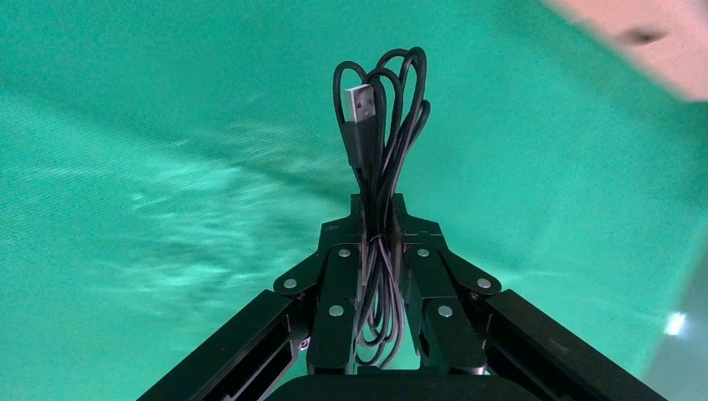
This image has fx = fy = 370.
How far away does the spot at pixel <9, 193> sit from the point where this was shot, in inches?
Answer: Around 6.7 in.
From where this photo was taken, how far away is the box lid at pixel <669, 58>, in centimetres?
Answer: Around 24.4 cm.
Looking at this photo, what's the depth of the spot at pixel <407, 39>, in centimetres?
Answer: Around 19.9 cm.
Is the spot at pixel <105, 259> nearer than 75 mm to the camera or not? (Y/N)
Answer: N.
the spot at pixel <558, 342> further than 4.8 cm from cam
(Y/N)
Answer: Y.
